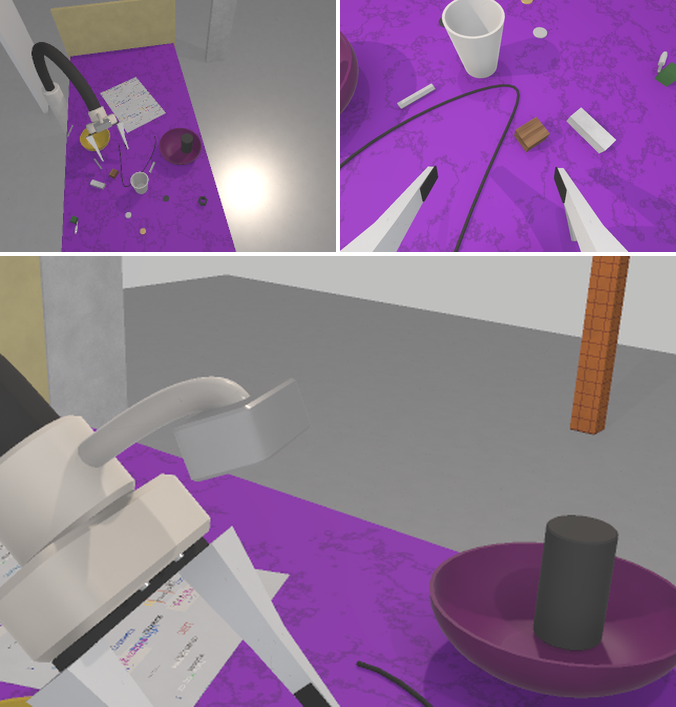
> Calculate the distance from the coin at pixel <540, 32> to the cube at pixel <667, 74>. Give it in millimetres.
~194 mm
> dist the cup at pixel <475, 24> to the block at pixel <531, 134>? Give it in millimetres.
~161 mm
> What depth would a depth sensor at the camera report for the point at <410, 86>? Give it in millimetres.
~252 mm
> Estimate depth: the block at pixel <531, 134>. Give it in millimetres.
~209 mm
> In terms of distance from the camera, does the plug at pixel <662, 61> exceed the cup at pixel <475, 24>? Yes or no?
yes
> What is the depth value of the cube at pixel <667, 74>? Give it in millimetres.
~255 mm
> For this image, determine the depth of the point at <455, 10>. Give it in millimetres.
~211 mm
> What's the camera depth reading for the coin at pixel <540, 32>? Give it in millimetres.
~297 mm
